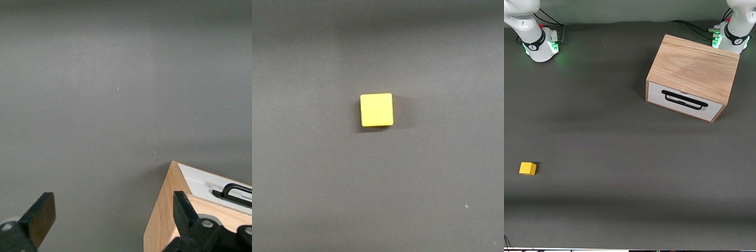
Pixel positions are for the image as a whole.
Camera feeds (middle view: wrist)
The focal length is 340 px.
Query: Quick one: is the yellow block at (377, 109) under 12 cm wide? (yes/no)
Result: Yes
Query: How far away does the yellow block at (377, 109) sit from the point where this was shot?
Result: 52.7 cm.
